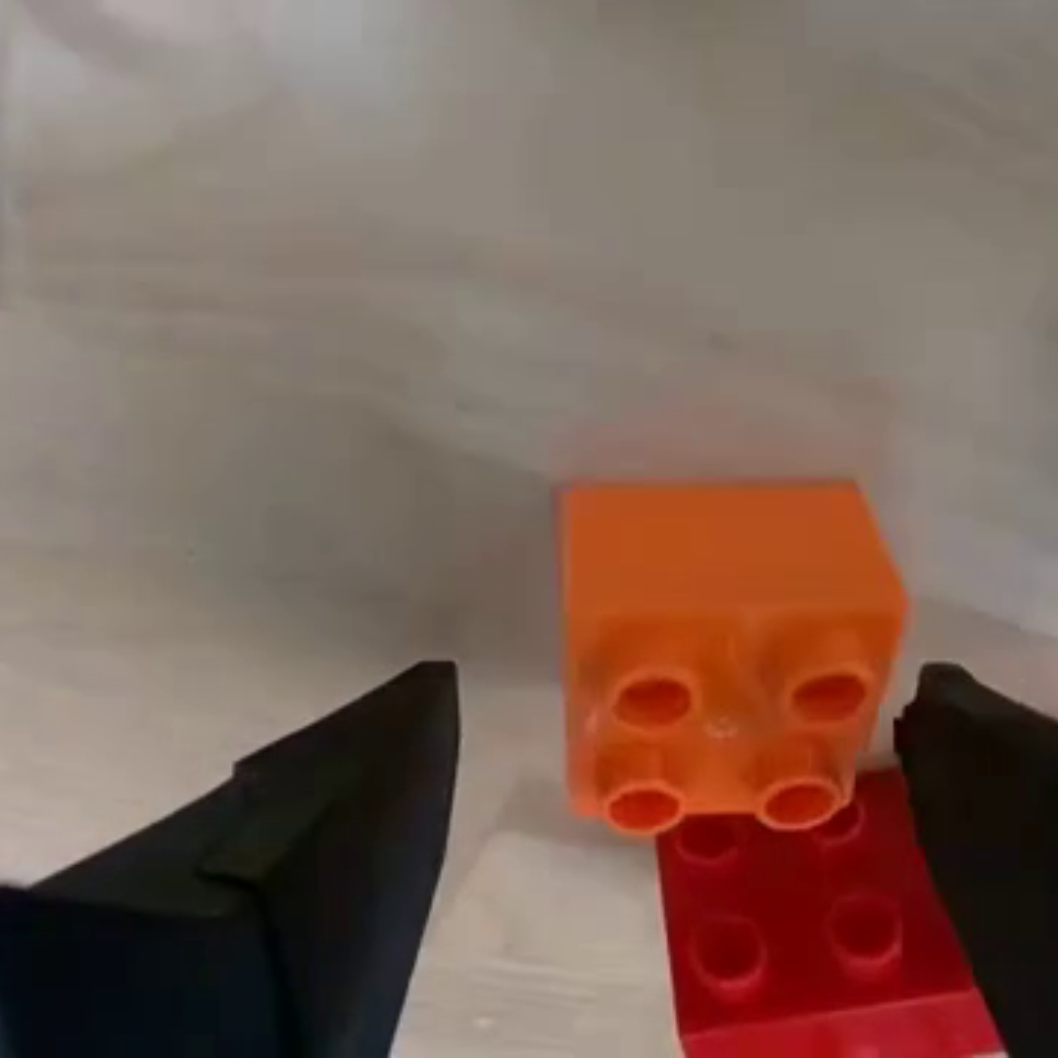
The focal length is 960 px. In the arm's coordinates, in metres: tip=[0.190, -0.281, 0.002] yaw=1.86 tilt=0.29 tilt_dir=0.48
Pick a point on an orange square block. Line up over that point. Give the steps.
Orange square block: pixel (736, 606)
Spot straight below the gripper: (688, 699)
Gap right in the image ~ 0.002 m
Gap up in the image ~ 0.023 m
Image right, in the arm's axes = (cos(yaw), sin(yaw)) = (cos(1.86), sin(1.86)) = (-0.285, 0.958)
Image up, in the arm's axes = (-sin(yaw), cos(yaw)) = (-0.958, -0.285)
Move = gap right * image right + gap up * image up = 0.002 * (-0.285, 0.958) + 0.023 * (-0.958, -0.285) = (-0.023, -0.005) m
Goal = tip + move = (0.190, -0.281) + (-0.023, -0.005) = (0.167, -0.286) m
Length of the move = sqrt((-0.023)**2 + (-0.005)**2) = 0.024 m
Lined up before moving (within 0.02 m)? 0.024 >= 0.02, so no
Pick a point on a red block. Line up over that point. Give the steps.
Red block: pixel (815, 950)
Spot straight below the gripper: (688, 699)
Gap right in the image ~ 0.013 m
Gap up in the image ~ -0.025 m
Image right, in the arm's axes = (cos(yaw), sin(yaw)) = (cos(1.86), sin(1.86)) = (-0.285, 0.958)
Image up, in the arm's axes = (-sin(yaw), cos(yaw)) = (-0.958, -0.285)
Move = gap right * image right + gap up * image up = 0.013 * (-0.285, 0.958) + (-0.025) * (-0.958, -0.285) = (0.020, 0.020) m
Goal = tip + move = (0.190, -0.281) + (0.020, 0.020) = (0.210, -0.261) m
Length of the move = sqrt(0.020**2 + 0.020**2) = 0.028 m
Lined up before moving (within 0.02 m)? 0.028 >= 0.02, so no
